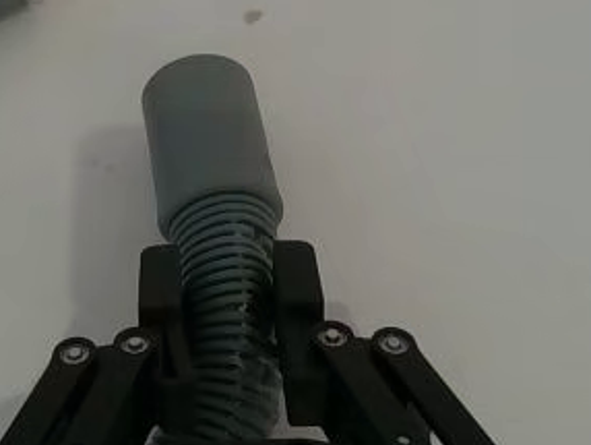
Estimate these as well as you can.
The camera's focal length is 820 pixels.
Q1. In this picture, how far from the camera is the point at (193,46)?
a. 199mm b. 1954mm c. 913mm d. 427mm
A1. a.

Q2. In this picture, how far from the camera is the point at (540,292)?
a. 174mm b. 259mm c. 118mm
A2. a.

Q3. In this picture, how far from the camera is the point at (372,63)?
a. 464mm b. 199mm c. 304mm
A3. b.

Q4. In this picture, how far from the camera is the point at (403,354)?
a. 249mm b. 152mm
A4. b.

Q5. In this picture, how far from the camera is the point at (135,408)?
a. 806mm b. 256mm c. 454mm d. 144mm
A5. d.

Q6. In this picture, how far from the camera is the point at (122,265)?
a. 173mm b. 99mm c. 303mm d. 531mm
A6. a.

